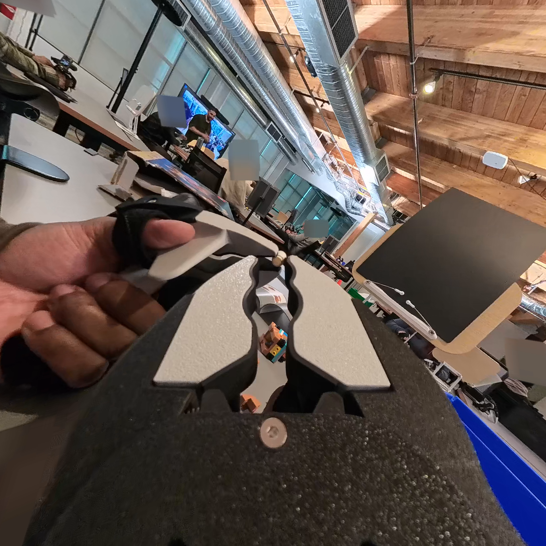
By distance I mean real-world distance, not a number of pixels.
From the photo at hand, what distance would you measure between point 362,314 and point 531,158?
406.6cm

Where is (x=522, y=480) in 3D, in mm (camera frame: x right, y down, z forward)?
(355, 295, 326)

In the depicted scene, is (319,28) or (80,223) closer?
(80,223)

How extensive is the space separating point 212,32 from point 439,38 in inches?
148.18

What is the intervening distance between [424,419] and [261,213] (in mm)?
2288

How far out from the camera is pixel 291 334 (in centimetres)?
7.8

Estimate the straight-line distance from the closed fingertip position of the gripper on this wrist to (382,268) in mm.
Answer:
606

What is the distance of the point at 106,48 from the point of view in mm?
4385

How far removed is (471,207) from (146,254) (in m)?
0.87

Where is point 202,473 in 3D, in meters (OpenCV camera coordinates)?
(-0.014, 0.038, 0.044)

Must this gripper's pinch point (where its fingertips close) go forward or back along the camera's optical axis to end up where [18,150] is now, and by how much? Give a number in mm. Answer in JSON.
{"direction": "forward", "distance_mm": 196}

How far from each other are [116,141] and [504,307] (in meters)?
2.02

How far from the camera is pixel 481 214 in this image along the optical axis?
2.147 feet

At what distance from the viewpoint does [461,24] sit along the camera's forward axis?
82.58 inches

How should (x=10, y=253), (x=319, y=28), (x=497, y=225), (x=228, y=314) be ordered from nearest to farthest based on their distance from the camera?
(x=228, y=314) < (x=10, y=253) < (x=497, y=225) < (x=319, y=28)

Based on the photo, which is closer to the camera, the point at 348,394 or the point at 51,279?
the point at 348,394

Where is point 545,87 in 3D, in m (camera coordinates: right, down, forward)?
(2.582, -1.756, 2.167)

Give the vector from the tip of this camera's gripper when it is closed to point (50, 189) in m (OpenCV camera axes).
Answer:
(-0.309, -0.107, 0.174)

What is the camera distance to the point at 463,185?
3917 millimetres

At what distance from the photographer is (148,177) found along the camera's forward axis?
1.819 ft

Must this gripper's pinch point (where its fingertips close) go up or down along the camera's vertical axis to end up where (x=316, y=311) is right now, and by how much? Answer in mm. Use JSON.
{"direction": "down", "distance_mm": 23}

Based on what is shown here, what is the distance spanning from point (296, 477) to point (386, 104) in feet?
15.86

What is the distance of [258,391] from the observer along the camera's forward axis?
0.26 meters

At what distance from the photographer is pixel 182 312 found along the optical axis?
0.283ft

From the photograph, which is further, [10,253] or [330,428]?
[10,253]

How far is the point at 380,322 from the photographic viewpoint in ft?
0.28

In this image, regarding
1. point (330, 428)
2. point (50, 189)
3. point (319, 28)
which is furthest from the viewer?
point (319, 28)
